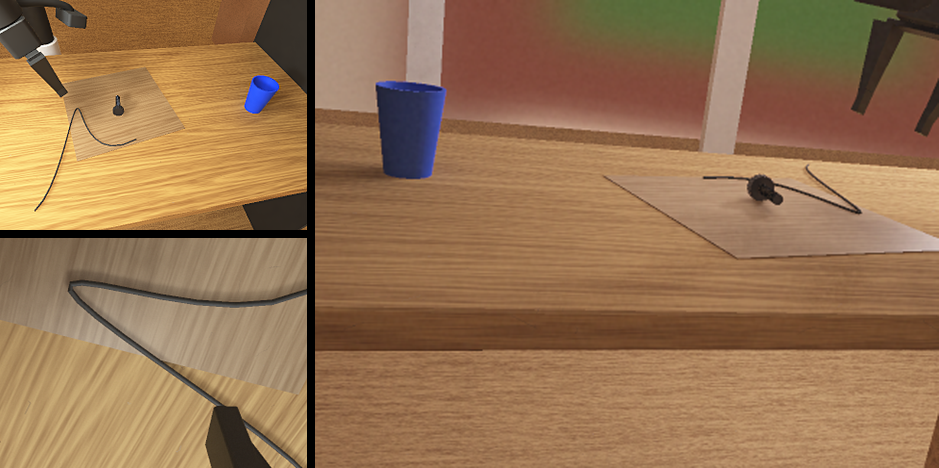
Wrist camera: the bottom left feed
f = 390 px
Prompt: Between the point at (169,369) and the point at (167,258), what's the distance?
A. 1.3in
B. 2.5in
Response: B.

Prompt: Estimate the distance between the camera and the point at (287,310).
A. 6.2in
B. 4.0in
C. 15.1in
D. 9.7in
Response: D.

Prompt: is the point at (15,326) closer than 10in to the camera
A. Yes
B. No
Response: A.

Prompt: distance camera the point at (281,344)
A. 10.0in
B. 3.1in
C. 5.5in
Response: A.

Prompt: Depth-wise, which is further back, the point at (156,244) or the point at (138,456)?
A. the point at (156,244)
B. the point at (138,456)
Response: B.

